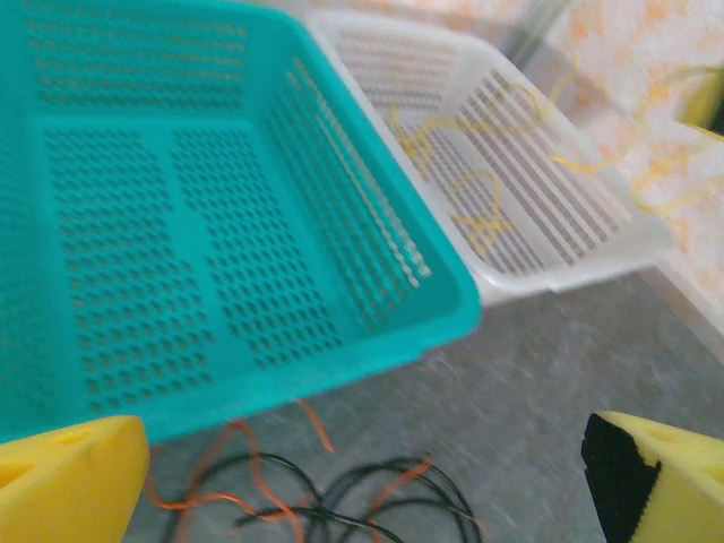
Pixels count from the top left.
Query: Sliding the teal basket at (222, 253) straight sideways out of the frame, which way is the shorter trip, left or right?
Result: Left.
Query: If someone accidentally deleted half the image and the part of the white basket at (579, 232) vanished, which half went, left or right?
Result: Right.
